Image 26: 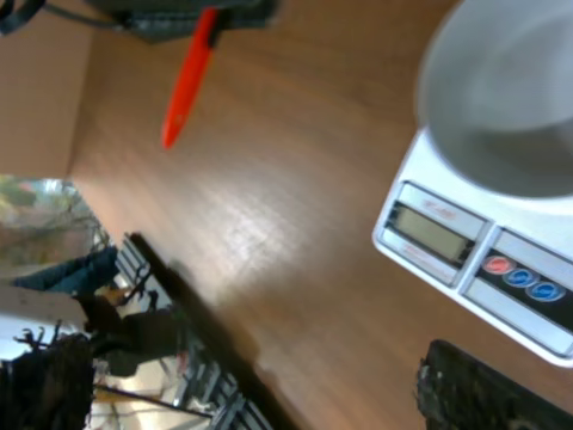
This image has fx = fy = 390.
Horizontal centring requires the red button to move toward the left.
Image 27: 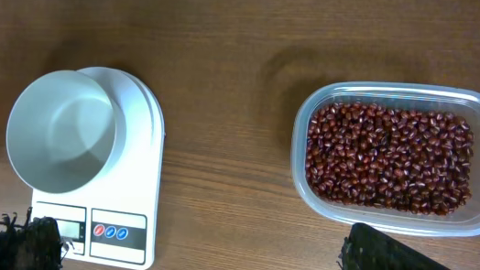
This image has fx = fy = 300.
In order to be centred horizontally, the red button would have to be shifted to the right.
